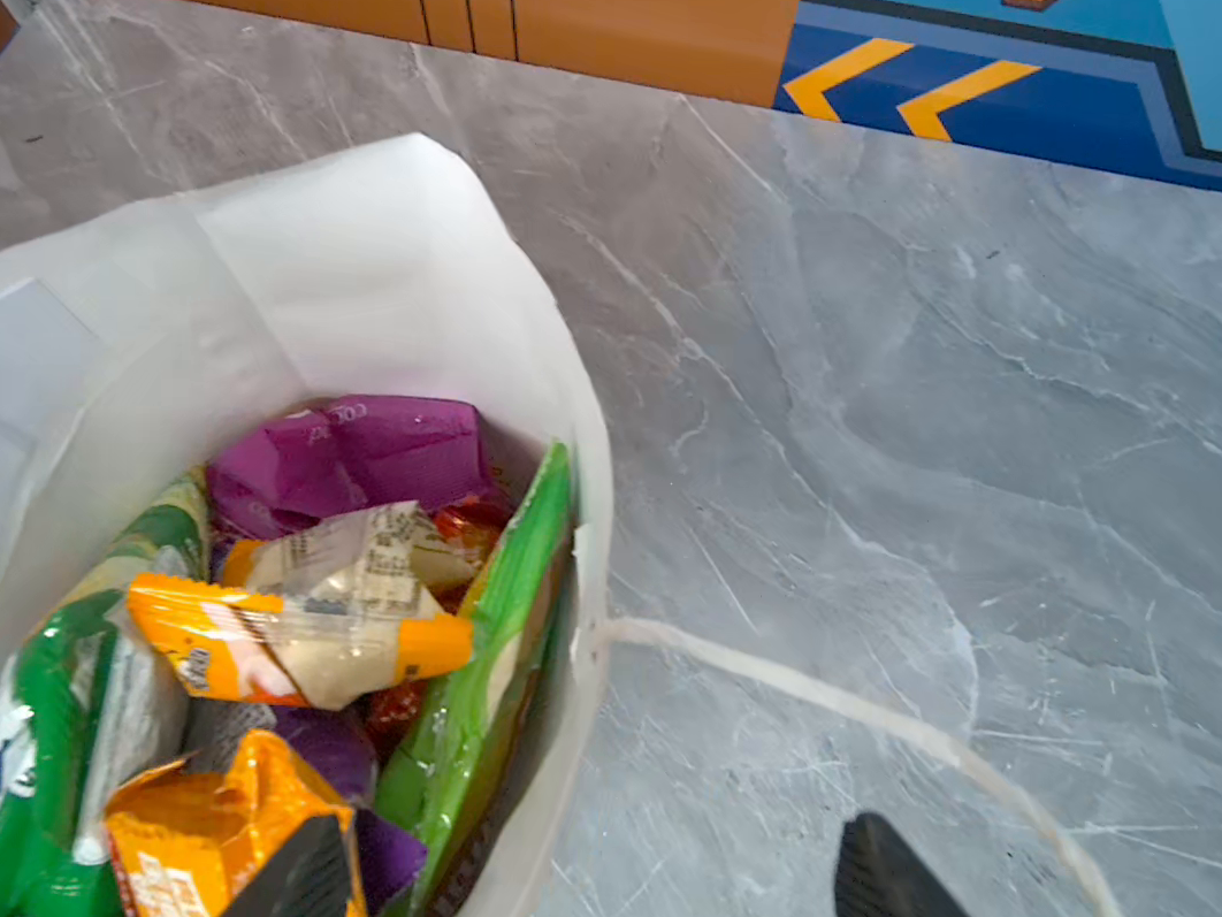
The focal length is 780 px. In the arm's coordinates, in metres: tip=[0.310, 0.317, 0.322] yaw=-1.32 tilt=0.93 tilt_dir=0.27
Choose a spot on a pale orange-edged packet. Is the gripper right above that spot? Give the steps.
Pale orange-edged packet: pixel (250, 647)
Going straight down, the gripper lands at: (600, 836)
Offset right in the picture ~ -0.076 m
Offset up in the picture ~ 0.037 m
Picture right, in the arm's axes = (cos(yaw), sin(yaw)) = (cos(-1.32), sin(-1.32)) = (0.248, -0.969)
Picture up, in the arm's axes = (-sin(yaw), cos(yaw)) = (0.969, 0.248)
Move = offset right * picture right + offset up * picture up = -0.076 * (0.248, -0.969) + 0.037 * (0.969, 0.248) = (0.017, 0.083) m
Goal = tip + move = (0.310, 0.317) + (0.017, 0.083) = (0.327, 0.400) m
Length of the move = sqrt(0.017**2 + 0.083**2) = 0.085 m
Lined up (within 0.02 m)? 0.085 >= 0.02, so no
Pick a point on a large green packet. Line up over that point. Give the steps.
Large green packet: pixel (442, 791)
Going straight down, the gripper lands at: (600, 836)
Offset right in the picture ~ -0.037 m
Offset up in the picture ~ 0.010 m
Picture right, in the arm's axes = (cos(yaw), sin(yaw)) = (cos(-1.32), sin(-1.32)) = (0.248, -0.969)
Picture up, in the arm's axes = (-sin(yaw), cos(yaw)) = (0.969, 0.248)
Move = offset right * picture right + offset up * picture up = -0.037 * (0.248, -0.969) + 0.010 * (0.969, 0.248) = (0.001, 0.038) m
Goal = tip + move = (0.310, 0.317) + (0.001, 0.038) = (0.311, 0.355) m
Length of the move = sqrt(0.001**2 + 0.038**2) = 0.038 m
Lined up before moving (within 0.02 m)? 0.038 >= 0.02, so no
